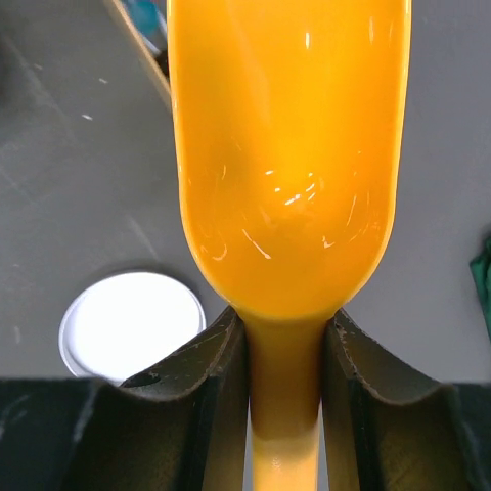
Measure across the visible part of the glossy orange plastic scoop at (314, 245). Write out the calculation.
Physical size ≈ 5.5 cm
Edges: (188, 245), (387, 245)
Size in pixels = 387 - 188 = 199 px
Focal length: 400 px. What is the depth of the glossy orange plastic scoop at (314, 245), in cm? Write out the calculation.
Distance from the camera = focal length × physical size / size in pixels = 400 × 5.5 / 199 = 11.1 cm
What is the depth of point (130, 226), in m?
0.239
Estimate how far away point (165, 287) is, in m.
0.256
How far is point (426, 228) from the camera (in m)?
0.339
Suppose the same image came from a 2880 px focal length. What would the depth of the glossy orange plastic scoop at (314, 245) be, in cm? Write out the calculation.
Distance from the camera = focal length × physical size / size in pixels = 2880 × 5.5 / 199 = 79.6 cm
